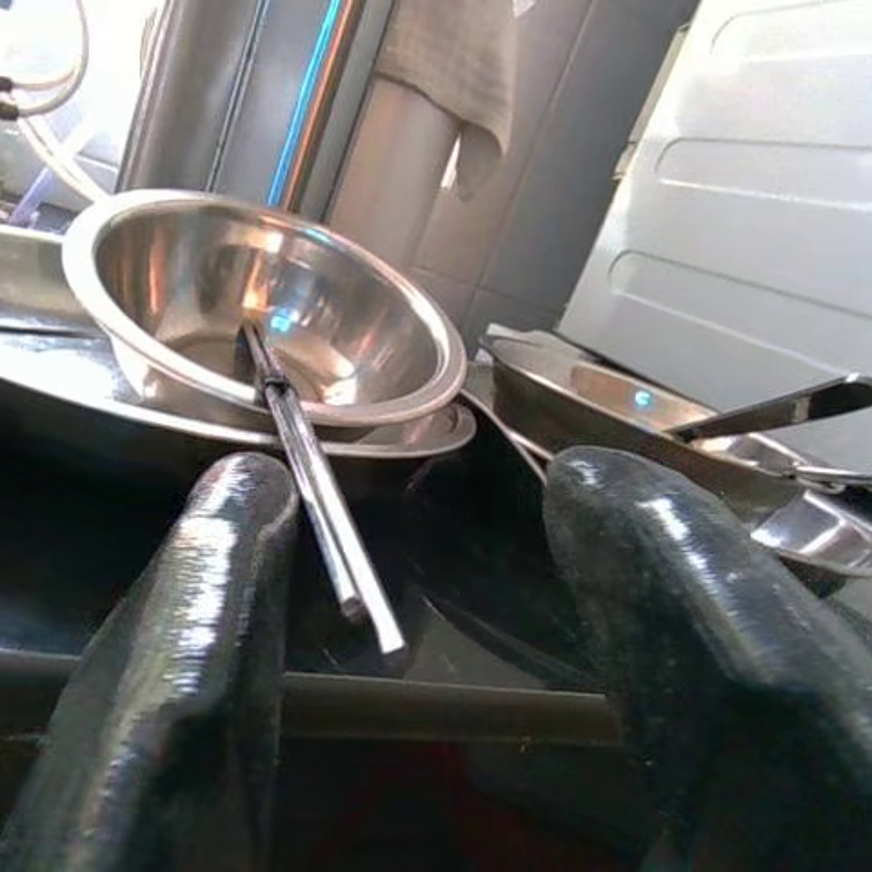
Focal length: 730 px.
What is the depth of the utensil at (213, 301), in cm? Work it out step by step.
Actual size ≈ 12.2 cm
Edge pixels: (66, 272), (462, 350)
Size in the image = √((462 − 66)² + (350 − 272)²) = 404 px
Distance from the camera = focal length × actual size ÷ size in the image = 730 × 12.2 ÷ 404 = 22.0 cm
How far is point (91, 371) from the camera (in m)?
0.215
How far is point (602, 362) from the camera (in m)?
0.563
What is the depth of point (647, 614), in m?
0.071
